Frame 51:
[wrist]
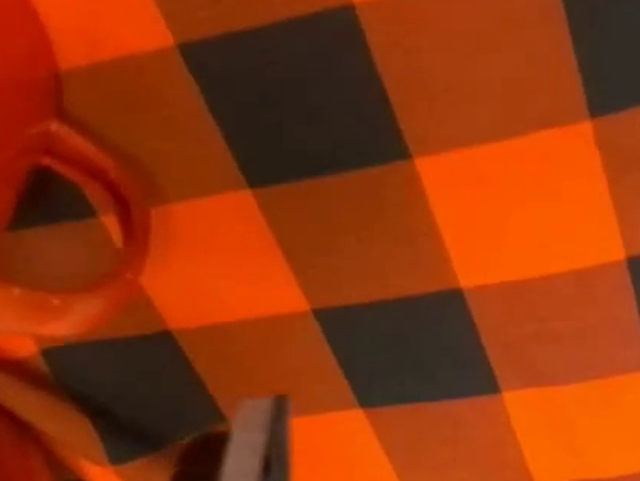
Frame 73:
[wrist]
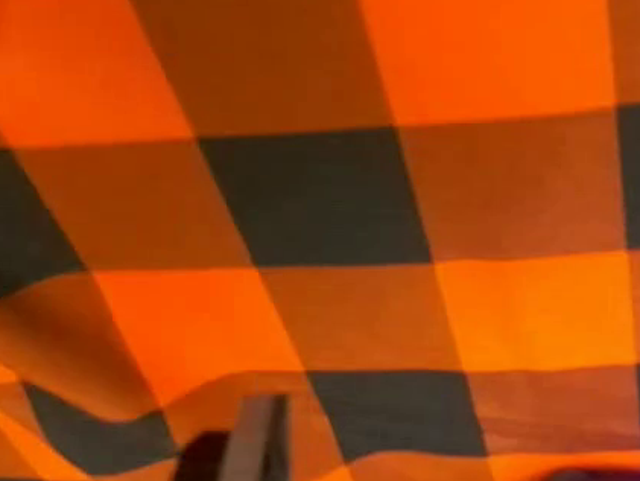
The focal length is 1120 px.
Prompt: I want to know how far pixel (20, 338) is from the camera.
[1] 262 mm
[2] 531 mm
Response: [1]

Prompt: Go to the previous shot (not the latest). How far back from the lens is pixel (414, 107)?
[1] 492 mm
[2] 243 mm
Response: [2]

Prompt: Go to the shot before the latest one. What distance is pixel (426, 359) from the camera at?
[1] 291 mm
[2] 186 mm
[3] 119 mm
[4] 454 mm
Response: [1]

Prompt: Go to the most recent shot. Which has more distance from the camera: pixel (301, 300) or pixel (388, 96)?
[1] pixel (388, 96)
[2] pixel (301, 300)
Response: [2]

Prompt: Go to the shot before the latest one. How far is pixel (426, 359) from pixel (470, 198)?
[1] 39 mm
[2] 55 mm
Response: [2]

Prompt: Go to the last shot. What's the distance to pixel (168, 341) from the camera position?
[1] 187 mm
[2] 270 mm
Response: [2]

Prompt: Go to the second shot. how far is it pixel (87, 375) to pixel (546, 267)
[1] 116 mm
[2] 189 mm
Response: [1]

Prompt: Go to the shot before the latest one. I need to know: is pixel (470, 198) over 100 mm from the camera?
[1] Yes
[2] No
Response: [1]

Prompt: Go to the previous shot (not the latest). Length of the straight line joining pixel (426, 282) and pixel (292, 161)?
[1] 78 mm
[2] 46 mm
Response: [2]

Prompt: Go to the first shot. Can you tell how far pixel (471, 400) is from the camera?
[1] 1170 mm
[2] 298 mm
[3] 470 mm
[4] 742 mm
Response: [2]

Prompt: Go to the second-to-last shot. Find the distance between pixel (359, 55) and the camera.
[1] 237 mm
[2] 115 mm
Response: [1]

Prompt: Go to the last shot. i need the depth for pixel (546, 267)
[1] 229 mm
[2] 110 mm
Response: [1]

